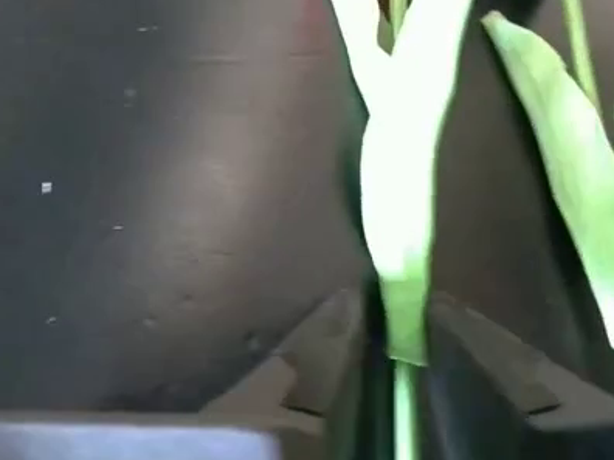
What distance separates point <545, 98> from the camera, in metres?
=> Its depth is about 0.115 metres.
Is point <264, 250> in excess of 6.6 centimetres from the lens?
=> Yes
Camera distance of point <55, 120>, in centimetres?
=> 8.8 centimetres from the camera.
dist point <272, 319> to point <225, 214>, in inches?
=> 0.8 inches
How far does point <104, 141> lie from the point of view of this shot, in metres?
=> Its depth is about 0.088 metres.
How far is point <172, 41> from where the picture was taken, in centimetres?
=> 9.0 centimetres, roughly.
